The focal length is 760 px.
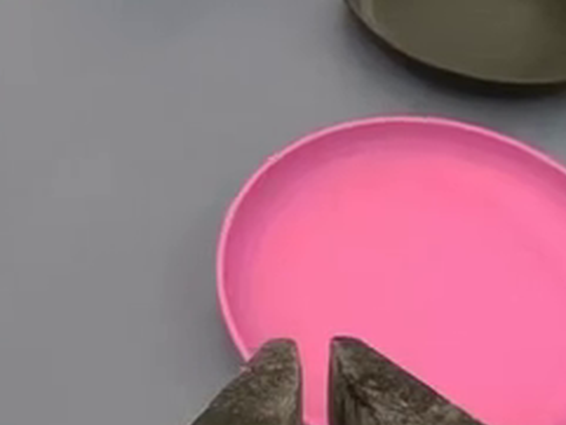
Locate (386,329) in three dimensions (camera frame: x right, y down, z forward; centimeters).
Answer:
(4.6, 5.3, 34.1)

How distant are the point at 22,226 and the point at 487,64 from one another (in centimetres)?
28.9

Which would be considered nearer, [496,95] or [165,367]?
[165,367]

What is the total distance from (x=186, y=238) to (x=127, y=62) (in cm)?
14.3

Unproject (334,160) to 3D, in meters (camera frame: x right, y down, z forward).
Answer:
(0.026, -0.026, 0.398)

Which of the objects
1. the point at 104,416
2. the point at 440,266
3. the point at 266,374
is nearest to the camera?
the point at 266,374

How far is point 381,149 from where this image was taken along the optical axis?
1.329 feet

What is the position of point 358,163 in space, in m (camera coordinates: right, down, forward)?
(0.039, -0.025, 0.401)

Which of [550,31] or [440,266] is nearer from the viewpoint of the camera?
[440,266]

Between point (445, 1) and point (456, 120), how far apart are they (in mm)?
115

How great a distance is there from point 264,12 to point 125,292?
23.1 cm

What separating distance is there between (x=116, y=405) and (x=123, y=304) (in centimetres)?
5.2

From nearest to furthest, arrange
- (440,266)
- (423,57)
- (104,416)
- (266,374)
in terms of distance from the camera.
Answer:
(266,374)
(104,416)
(440,266)
(423,57)

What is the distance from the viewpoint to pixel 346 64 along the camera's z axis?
469 millimetres

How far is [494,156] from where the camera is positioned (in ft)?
1.312

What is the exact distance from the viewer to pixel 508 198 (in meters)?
0.391

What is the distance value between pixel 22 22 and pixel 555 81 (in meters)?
0.326

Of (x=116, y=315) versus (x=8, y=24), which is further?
(x=8, y=24)

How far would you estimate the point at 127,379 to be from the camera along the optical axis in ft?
1.061

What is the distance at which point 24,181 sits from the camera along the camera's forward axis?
1.299 feet

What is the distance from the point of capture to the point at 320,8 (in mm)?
507

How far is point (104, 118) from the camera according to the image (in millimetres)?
431

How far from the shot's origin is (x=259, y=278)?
354 mm
